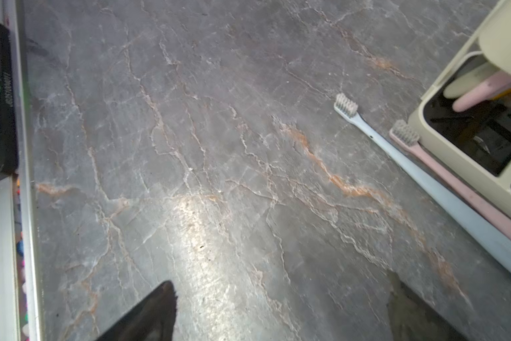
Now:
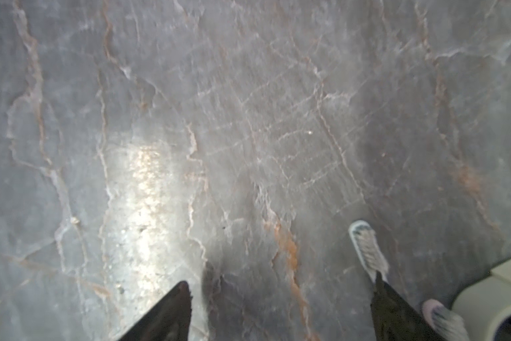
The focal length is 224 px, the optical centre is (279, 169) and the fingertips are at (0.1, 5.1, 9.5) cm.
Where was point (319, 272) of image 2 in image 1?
[321, 142]
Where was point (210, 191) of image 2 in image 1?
[249, 128]
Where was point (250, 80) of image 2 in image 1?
[251, 74]
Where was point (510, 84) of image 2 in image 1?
[381, 14]
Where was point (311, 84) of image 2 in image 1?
[279, 62]
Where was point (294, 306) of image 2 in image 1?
[315, 164]
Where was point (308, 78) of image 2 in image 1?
[277, 61]
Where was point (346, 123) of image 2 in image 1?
[304, 69]
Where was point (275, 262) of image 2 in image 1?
[295, 147]
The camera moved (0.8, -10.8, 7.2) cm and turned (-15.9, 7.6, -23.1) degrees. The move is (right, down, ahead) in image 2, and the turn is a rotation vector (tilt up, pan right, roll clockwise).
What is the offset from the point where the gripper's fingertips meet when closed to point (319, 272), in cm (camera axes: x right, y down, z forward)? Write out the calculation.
Match in image 1: (321, 142)
Lens distortion: small
With the camera's turn undone = (321, 142) rotated by (15.9, -7.6, 23.1) degrees = (313, 92)
Shift in y = 92 - 272 = -180 px
Pixels from centre = 92 - 169 = -77 px
Depth = (focal length * move down - pixels from centre * move ahead) / shift = (224 * (-10.8) - (-77) * 7.2) / (-180) = (-2419.2 - (-554.4)) / (-180) = -1864.8 / (-180) = 10.4 cm
Right of the camera ≈ 1.9 cm
Down from the camera ≈ 4.5 cm
From the fingertips = (right, down, depth) - fingertips = (1.9, 4.5, 10.4) - (0.1, 5.1, 9.5) = (1.8, -0.6, 0.9) cm
Between the fingers? maybe
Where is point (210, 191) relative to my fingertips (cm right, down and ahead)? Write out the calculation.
Match in image 1: (249, 128)
Lens distortion: small
With the camera's turn undone = (249, 128) rotated by (15.9, -7.6, 23.1) degrees = (249, 42)
Shift in y = 42 - 191 = -149 px
Pixels from centre = 42 - 169 = -127 px
Depth = (focal length * move down - pixels from centre * move ahead) / shift = (224 * (-10.8) - (-127) * 7.2) / (-149) = (-2419.2 - (-914.4)) / (-149) = -1504.8 / (-149) = 10.1 cm
Right of the camera = (x - centre x) * depth / focal length = (210 - 279) * 10.1 / 224 = -3.1 cm
Down from the camera = (y - centre y) * depth / focal length = (191 - 169) * 10.1 / 224 = 1.0 cm
From the fingertips = (right, down, depth) - fingertips = (-3.1, 1.0, 10.1) - (0.1, 5.1, 9.5) = (-3.2, -4.1, 0.6) cm
Between the fingers? no
